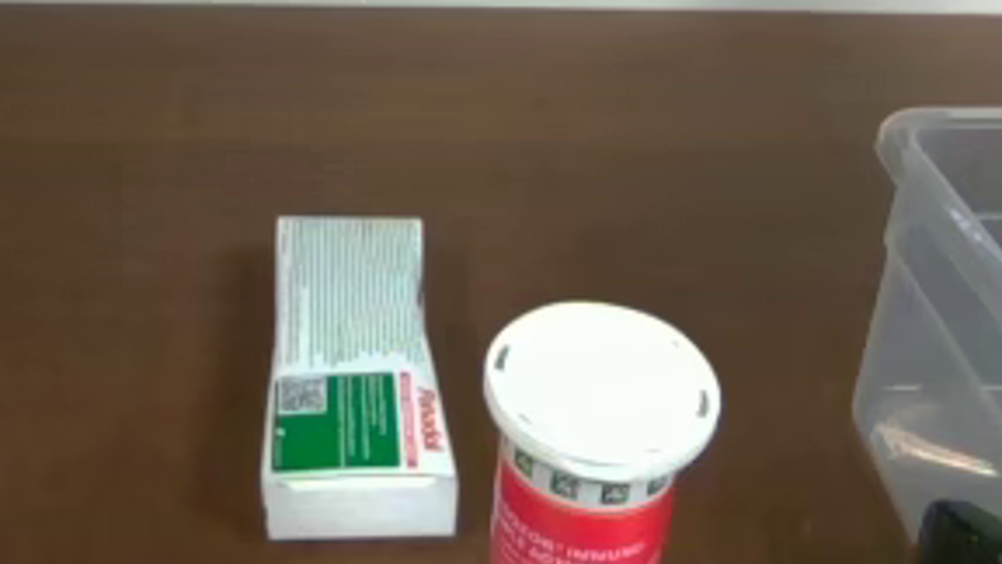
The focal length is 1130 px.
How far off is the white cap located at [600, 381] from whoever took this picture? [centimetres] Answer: 16.3 centimetres
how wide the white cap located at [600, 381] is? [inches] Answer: 1.3 inches
